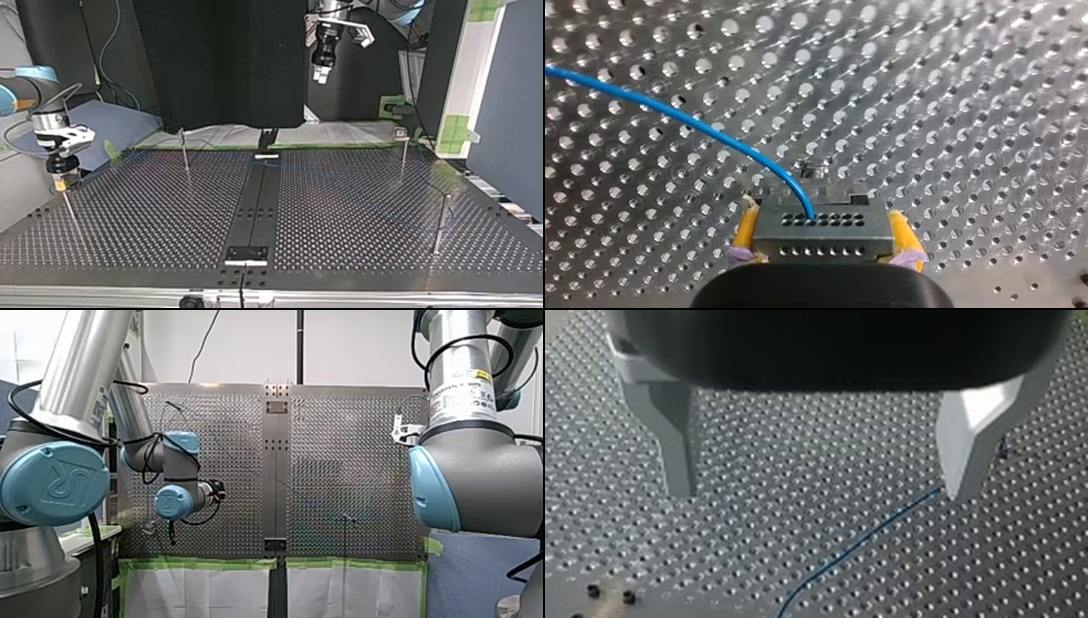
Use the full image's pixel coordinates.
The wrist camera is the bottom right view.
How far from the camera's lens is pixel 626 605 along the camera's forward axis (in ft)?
1.844

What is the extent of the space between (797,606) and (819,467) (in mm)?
182

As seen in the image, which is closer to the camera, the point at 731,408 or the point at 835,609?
the point at 835,609

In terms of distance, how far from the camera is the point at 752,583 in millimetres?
593

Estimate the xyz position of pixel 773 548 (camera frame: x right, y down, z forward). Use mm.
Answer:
(-37, 74, 628)

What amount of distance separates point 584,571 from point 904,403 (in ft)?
1.338

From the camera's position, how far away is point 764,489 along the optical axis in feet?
2.254

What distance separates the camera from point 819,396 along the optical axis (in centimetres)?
82.1

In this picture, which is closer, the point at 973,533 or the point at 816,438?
the point at 973,533

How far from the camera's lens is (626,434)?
0.735 m

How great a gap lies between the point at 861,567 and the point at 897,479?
130 millimetres

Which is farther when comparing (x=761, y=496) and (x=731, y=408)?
(x=731, y=408)

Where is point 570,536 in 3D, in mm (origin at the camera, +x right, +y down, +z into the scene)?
(-214, 63, 615)

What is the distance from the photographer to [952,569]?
627 mm

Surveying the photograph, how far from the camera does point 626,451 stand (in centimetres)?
71.4

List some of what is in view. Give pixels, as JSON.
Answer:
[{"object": "blue cable", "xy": [823, 569]}]

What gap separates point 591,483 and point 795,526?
0.652 ft

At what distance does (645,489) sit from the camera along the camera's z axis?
2.203ft
